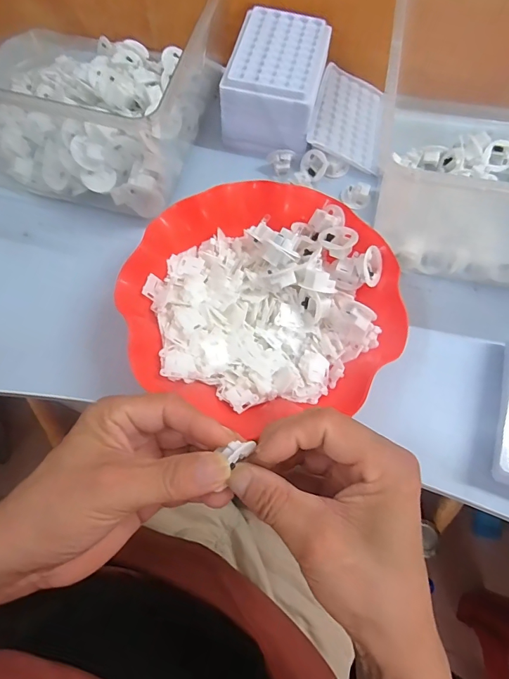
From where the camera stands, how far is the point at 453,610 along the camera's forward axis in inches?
35.71

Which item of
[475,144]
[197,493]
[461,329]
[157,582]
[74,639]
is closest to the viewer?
[197,493]

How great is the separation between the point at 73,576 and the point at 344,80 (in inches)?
21.56

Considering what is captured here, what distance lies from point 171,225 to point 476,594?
1015 millimetres

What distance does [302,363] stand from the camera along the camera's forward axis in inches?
12.90

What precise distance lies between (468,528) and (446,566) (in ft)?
0.330

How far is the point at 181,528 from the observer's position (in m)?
0.424

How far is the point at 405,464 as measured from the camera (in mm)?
201

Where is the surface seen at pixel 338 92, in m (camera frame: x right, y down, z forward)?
(0.098, -0.288, 0.476)

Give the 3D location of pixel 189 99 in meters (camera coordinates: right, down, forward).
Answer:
(-0.067, -0.247, 0.421)

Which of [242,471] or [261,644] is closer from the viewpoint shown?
[242,471]

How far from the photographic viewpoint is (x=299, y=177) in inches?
17.32

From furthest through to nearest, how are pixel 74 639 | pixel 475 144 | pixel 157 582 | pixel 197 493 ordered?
pixel 475 144 → pixel 157 582 → pixel 74 639 → pixel 197 493

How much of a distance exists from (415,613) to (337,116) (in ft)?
1.546

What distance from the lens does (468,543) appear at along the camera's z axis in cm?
95.1

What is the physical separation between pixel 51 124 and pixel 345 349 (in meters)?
0.368

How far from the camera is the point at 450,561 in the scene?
93.9cm

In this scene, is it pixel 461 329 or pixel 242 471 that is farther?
pixel 461 329

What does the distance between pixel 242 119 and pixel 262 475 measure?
38.6 cm

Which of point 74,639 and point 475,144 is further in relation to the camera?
point 475,144

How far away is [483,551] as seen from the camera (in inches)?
37.06

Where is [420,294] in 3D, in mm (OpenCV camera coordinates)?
(164, -45, 404)

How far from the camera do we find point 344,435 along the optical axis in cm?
20.4
